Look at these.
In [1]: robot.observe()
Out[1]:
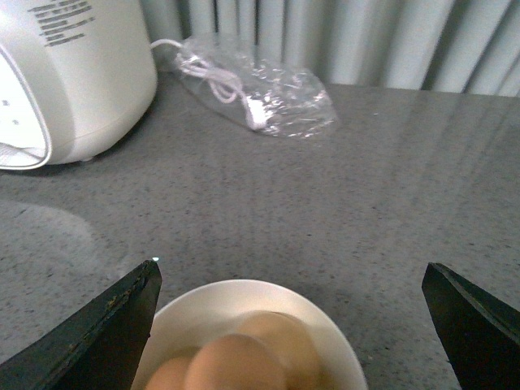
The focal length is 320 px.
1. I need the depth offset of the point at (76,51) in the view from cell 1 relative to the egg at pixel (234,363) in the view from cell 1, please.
13.2 centimetres
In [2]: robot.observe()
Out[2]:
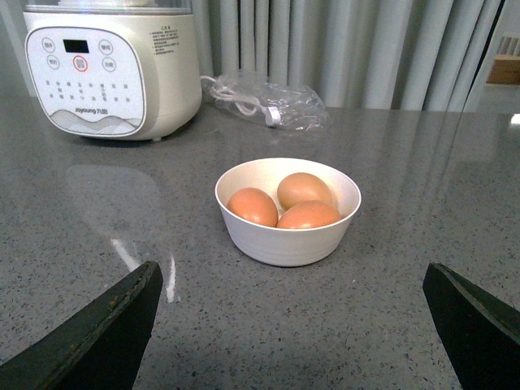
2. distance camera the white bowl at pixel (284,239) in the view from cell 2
22.2 centimetres
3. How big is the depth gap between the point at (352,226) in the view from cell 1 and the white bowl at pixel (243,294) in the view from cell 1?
9.9 centimetres
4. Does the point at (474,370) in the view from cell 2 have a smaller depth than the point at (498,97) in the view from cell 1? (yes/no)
Yes
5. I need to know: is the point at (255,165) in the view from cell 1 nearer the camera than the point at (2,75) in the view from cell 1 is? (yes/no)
No
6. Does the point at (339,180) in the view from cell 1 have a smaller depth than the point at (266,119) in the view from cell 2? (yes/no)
Yes
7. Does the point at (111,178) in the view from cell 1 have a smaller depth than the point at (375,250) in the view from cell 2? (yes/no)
No
